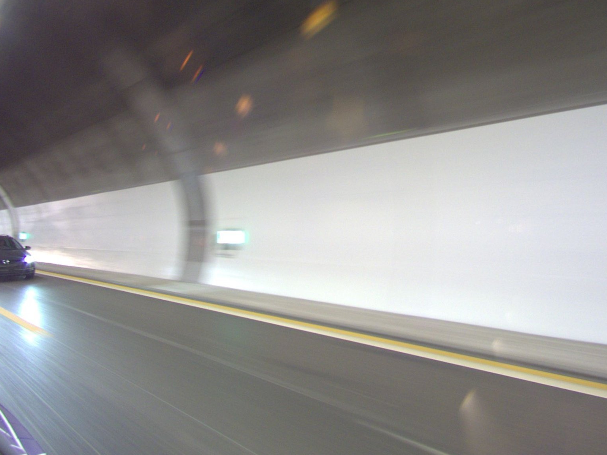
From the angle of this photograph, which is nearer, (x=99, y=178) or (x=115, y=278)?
(x=115, y=278)

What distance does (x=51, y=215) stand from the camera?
20.7 meters

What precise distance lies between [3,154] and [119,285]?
13.9 m

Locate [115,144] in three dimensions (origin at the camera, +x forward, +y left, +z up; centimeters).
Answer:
(1322, 618, 265)

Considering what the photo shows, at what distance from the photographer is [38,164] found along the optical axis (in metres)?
18.4

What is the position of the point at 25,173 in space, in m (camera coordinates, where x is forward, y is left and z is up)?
(20.22, 13.85, 2.62)

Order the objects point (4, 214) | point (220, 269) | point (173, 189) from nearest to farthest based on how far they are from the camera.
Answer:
1. point (220, 269)
2. point (173, 189)
3. point (4, 214)

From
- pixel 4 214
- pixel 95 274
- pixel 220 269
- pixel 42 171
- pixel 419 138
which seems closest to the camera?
pixel 419 138

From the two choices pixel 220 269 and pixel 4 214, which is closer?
pixel 220 269

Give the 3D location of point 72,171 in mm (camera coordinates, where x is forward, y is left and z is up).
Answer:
(16668, 9529, 2232)

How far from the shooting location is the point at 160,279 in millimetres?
12636

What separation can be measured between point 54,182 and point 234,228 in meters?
12.7

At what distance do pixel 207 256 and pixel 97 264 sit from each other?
7.63 metres

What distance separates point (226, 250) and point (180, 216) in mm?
2631

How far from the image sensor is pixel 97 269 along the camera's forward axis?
16.1m

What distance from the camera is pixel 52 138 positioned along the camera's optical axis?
1562cm

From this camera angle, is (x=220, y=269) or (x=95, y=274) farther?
(x=95, y=274)

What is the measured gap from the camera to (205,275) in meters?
11.1

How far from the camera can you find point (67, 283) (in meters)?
12.2

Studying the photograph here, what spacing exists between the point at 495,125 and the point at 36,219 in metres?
24.3

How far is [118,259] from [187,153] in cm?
631

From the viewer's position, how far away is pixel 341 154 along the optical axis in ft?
25.5

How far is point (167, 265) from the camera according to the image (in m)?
12.6
